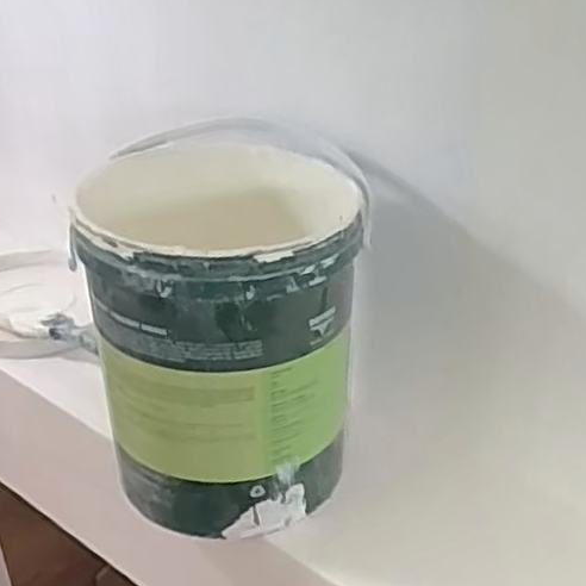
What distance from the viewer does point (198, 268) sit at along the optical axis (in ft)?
1.382

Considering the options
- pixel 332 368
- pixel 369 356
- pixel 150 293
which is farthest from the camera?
pixel 369 356

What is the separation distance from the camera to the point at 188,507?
20.03 inches

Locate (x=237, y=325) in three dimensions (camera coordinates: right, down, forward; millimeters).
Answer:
(-30, 19, 443)

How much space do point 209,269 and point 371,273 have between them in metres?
0.194

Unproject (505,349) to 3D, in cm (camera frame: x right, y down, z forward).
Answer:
(15.4, 4.1, 56.5)

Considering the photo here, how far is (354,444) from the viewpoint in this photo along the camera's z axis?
611 mm

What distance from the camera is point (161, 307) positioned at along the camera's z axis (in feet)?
1.449

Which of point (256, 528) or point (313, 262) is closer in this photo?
point (313, 262)

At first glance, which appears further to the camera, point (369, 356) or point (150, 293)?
point (369, 356)

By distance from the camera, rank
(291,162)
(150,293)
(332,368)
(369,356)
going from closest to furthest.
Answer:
(150,293), (332,368), (291,162), (369,356)

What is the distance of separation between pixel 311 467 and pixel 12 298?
38.8 centimetres

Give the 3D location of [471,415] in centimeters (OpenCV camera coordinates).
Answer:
(13.3, 9.1, 57.8)

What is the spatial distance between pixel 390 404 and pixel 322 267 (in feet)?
0.631

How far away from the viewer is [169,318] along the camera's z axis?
0.443 metres

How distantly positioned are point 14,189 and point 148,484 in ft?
1.770

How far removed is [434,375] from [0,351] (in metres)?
0.370

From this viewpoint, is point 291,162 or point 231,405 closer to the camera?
point 231,405

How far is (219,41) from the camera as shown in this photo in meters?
1.007

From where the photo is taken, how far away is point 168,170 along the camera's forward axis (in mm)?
555

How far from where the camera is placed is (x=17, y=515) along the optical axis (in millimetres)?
2272

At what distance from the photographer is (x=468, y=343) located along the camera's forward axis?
575 millimetres

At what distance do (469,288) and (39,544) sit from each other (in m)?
2.100
